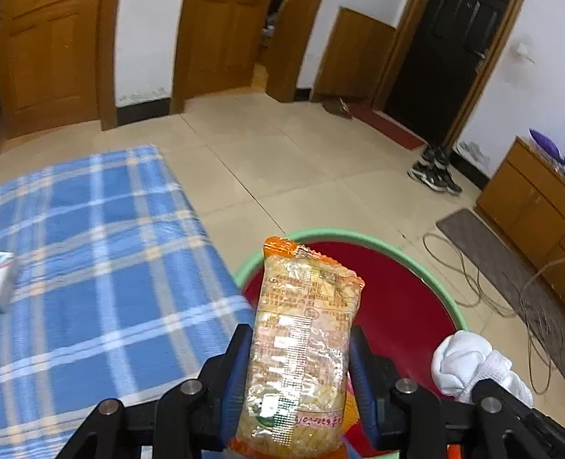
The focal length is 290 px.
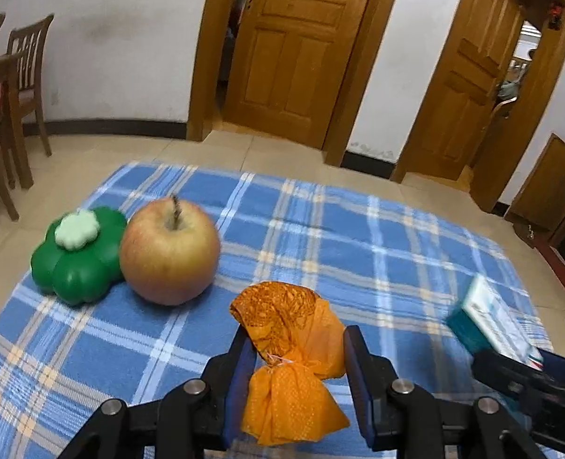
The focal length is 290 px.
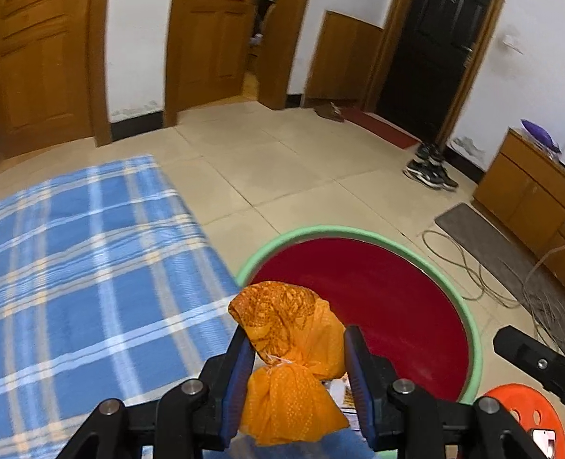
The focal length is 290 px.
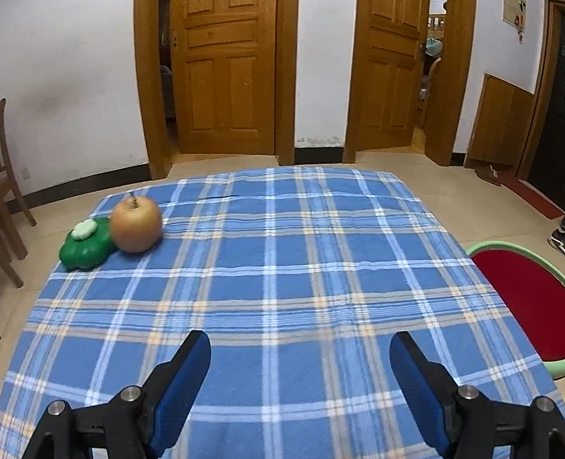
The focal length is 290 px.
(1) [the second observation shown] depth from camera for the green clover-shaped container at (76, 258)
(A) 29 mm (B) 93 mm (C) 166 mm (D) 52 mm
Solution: C
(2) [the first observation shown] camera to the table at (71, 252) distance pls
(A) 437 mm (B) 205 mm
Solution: B
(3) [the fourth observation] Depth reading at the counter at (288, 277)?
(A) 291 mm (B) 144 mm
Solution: A
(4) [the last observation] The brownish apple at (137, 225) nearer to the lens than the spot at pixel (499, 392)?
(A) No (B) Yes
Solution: A
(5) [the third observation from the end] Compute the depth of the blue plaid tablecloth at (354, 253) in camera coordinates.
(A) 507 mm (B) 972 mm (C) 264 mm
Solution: C
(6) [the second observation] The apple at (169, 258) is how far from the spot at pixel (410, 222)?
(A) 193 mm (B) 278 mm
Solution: B
